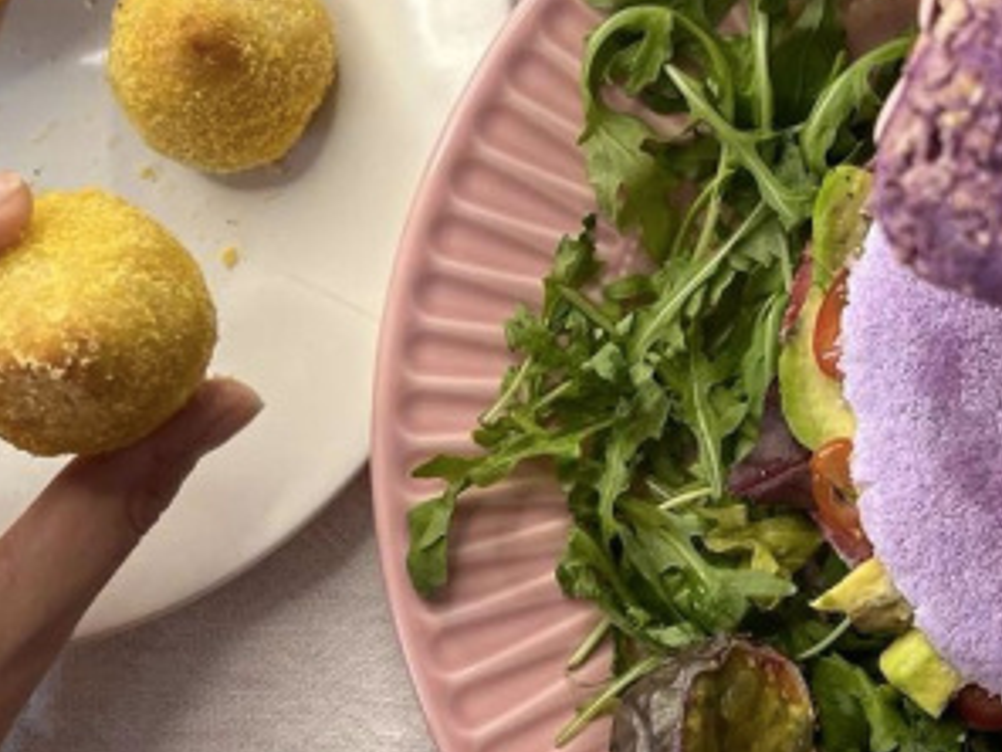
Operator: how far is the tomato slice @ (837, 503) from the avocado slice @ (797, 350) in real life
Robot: 3.3 cm
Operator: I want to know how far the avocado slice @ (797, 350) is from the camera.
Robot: 63.1 cm
